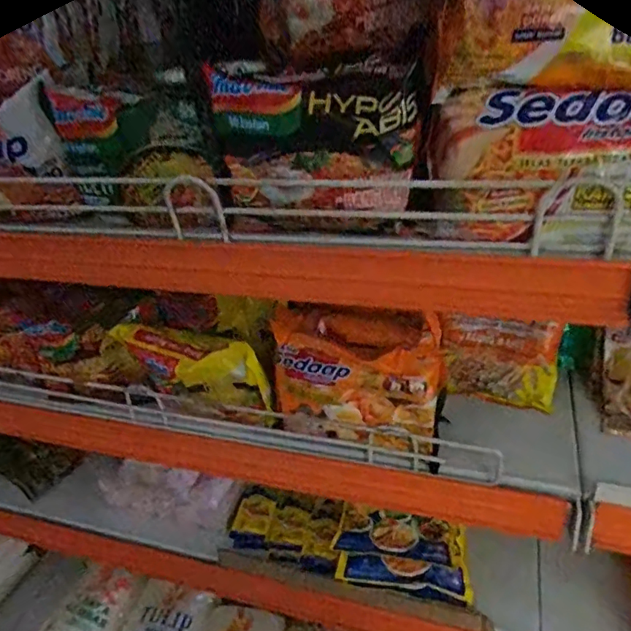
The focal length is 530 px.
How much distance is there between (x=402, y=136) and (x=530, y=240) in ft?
0.31

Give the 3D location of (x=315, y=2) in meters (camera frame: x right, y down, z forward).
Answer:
(0.000, -0.198, 0.335)

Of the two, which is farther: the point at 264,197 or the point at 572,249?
the point at 264,197

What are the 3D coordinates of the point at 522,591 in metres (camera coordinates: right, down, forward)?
(0.240, 0.321, 0.614)

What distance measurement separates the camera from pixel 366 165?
0.31 metres

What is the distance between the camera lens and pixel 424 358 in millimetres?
399

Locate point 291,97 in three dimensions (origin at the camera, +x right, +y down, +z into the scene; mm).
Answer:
(-14, -120, 292)

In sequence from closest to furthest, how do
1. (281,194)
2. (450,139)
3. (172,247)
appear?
(450,139)
(281,194)
(172,247)

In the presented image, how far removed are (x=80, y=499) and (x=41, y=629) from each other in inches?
15.20

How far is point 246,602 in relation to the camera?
94.7 cm

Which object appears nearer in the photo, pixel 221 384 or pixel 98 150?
pixel 98 150

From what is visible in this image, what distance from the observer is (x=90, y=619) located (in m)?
0.97

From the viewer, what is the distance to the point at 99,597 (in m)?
0.99

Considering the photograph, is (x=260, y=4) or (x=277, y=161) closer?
(x=277, y=161)

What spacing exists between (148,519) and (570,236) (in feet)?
2.08

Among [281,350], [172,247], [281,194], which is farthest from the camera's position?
[281,350]

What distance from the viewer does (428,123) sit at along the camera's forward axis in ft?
0.97

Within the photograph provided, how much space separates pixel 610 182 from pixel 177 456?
0.45 m

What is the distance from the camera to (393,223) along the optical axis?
33.2 centimetres

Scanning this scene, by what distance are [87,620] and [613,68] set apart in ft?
3.71

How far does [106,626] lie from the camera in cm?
96.1

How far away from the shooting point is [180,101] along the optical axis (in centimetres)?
32.5

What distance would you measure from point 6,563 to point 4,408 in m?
0.65
